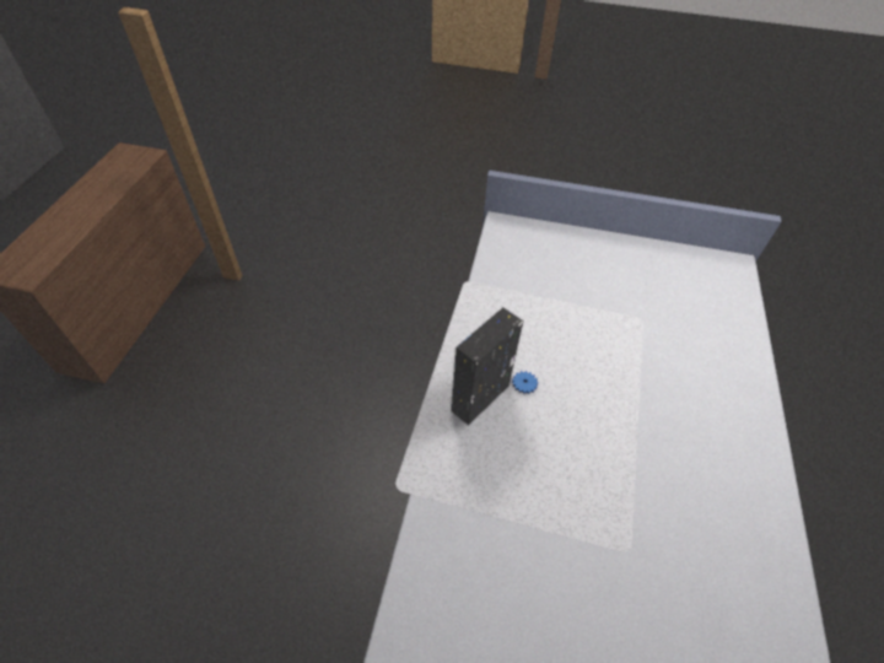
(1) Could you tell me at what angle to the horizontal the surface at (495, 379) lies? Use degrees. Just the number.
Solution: 90
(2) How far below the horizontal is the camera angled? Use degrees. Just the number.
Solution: 51
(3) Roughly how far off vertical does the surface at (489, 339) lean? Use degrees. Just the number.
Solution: 89
